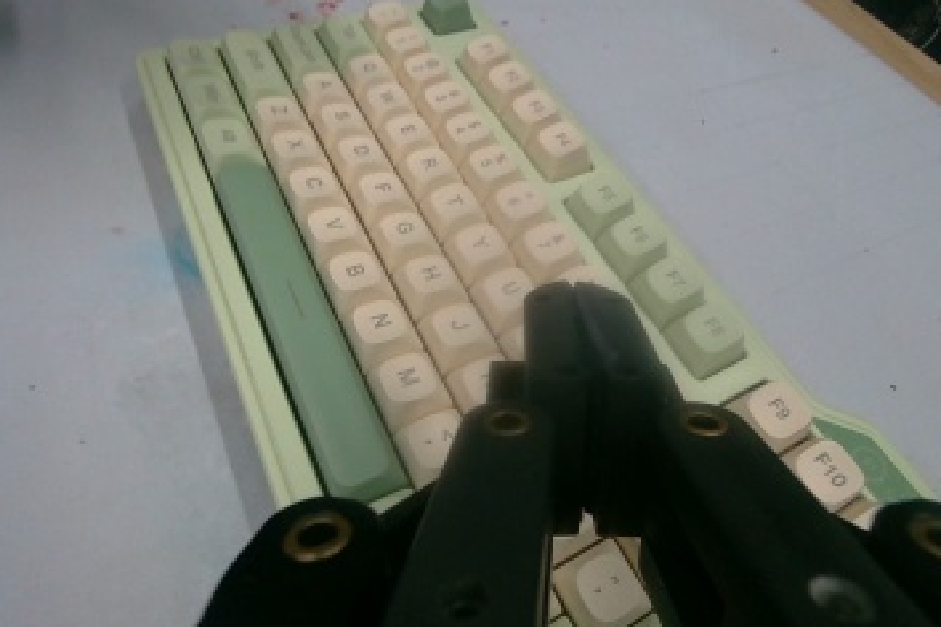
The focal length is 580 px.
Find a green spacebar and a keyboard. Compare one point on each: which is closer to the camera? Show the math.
Green spacebar: at (352, 450), depth ≈ 13.8 cm
Keyboard: at (400, 184), depth ≈ 18.7 cm
Depths: 13.8 < 18.7
Closer to the camera: green spacebar
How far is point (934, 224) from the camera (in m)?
0.279
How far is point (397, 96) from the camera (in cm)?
21.0
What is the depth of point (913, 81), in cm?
39.4
